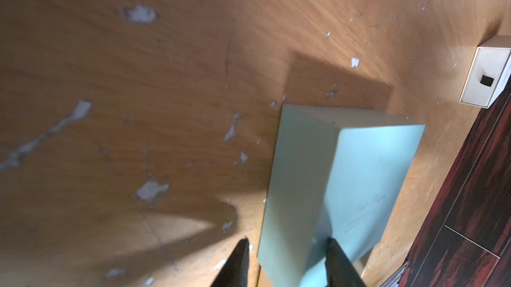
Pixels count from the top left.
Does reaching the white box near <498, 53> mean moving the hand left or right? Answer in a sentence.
Relative to my fingers, the white box near <498, 53> is on my right.
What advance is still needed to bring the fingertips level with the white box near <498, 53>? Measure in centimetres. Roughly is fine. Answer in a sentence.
Along where the gripper points, the separation between its tips and the white box near <498, 53> is 22 centimetres.
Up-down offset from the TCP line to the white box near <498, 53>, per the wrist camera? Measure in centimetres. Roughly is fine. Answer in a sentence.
In the tool frame, the up-or-down offset from the tool line to the white box near <498, 53> is 6 centimetres up.
